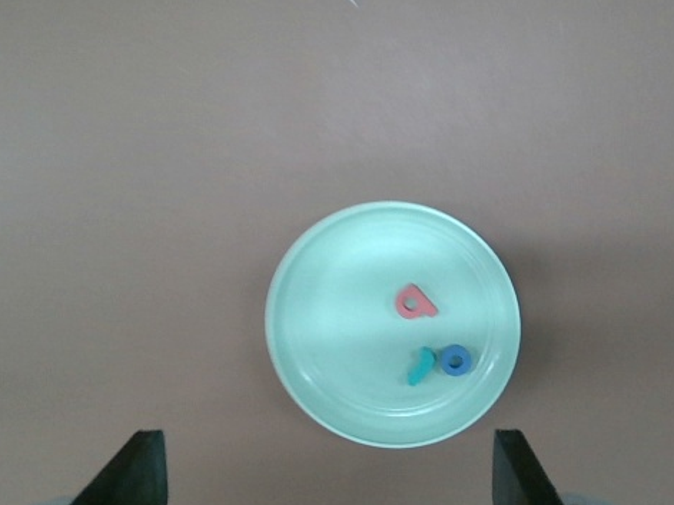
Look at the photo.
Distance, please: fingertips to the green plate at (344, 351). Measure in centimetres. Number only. 29.2
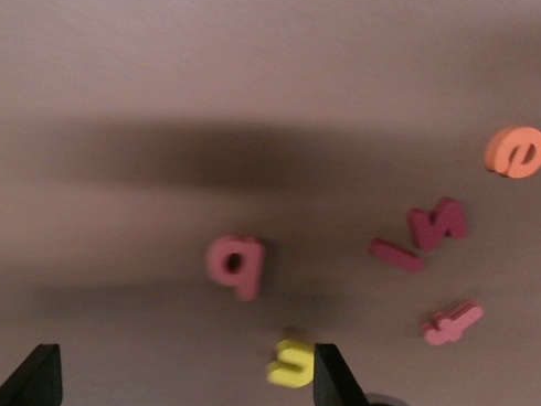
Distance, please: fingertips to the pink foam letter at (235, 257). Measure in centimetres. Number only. 6.1
